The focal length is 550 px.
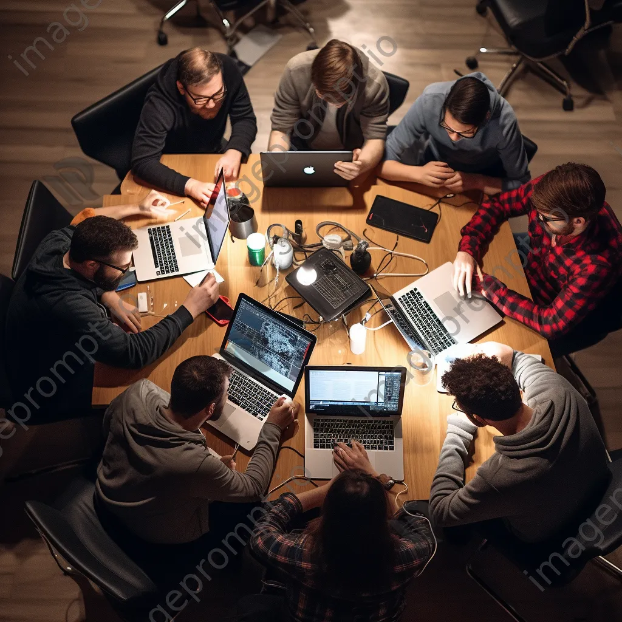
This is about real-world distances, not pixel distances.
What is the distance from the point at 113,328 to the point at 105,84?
270 cm

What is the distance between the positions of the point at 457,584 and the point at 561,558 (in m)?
0.75

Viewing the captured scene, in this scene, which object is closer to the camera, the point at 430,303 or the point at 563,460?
the point at 563,460

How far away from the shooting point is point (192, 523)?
214 cm

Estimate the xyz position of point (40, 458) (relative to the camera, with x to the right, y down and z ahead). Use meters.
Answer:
(-1.44, 0.78, 2.91)

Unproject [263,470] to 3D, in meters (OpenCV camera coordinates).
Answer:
(-0.18, 0.60, 2.06)

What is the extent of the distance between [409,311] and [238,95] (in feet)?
5.01

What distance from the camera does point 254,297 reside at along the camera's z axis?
2.45 metres

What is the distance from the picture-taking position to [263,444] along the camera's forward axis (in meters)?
2.11

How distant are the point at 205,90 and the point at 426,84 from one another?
2103mm

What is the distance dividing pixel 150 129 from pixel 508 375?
2038mm

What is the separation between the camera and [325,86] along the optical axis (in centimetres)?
256

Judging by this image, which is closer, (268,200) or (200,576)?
(200,576)

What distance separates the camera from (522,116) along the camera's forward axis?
399 centimetres

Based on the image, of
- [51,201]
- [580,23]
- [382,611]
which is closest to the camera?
[382,611]

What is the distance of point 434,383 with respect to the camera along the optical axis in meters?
2.27

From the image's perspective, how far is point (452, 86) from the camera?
2.57 metres

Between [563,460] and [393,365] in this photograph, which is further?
[393,365]

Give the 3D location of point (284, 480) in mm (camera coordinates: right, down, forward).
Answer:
(-102, 654, 2115)

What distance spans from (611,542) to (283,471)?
1161 millimetres

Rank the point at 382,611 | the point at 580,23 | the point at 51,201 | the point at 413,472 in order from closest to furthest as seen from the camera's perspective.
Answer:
the point at 382,611, the point at 413,472, the point at 51,201, the point at 580,23

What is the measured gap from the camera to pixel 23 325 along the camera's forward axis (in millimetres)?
2334

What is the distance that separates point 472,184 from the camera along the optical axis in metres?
2.69
